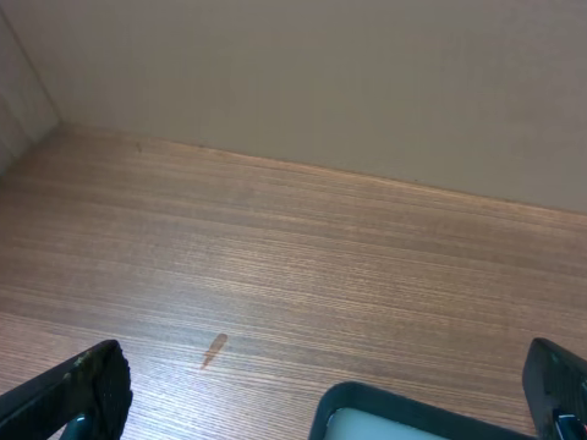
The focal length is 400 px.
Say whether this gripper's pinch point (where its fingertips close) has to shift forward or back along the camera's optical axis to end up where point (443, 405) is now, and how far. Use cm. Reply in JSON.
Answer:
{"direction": "forward", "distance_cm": 22.0}

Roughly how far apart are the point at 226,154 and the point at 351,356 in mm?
315

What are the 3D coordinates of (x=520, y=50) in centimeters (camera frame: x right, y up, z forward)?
(20.4, 15.3, 33.9)

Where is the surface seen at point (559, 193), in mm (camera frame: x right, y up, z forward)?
(307, 31, 432)

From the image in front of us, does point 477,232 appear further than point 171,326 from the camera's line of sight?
Yes

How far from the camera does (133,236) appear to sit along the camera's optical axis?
0.453 metres

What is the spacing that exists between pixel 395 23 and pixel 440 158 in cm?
16.2

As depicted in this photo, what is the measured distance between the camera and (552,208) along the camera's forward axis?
1.472 ft

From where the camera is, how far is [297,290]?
39.6cm

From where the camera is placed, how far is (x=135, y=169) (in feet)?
1.731

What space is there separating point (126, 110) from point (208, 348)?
0.356 m

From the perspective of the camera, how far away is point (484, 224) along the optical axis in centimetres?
43.8

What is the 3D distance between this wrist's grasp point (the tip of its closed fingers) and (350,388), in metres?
0.224

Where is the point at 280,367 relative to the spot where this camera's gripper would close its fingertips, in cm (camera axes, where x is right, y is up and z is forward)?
(-1.8, -9.4, 25.0)

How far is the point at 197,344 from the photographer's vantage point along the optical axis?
1.194 ft

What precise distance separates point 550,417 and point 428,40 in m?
0.358

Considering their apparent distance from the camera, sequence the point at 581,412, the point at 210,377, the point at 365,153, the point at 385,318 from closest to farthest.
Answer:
1. the point at 581,412
2. the point at 210,377
3. the point at 385,318
4. the point at 365,153

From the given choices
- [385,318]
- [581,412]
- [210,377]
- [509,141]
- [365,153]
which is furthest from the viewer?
[365,153]

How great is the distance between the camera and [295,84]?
441mm

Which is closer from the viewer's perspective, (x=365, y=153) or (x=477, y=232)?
(x=477, y=232)

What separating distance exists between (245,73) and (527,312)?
0.388 m

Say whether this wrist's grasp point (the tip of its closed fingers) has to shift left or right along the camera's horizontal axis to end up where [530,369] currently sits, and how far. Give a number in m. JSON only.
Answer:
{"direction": "right", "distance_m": 0.049}

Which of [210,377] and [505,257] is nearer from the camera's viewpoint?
[210,377]

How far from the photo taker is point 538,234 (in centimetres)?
42.4

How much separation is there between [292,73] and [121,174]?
256 mm

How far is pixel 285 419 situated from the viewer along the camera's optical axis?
1.038 feet

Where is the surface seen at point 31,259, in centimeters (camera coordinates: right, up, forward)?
(-27.4, -4.2, 43.8)
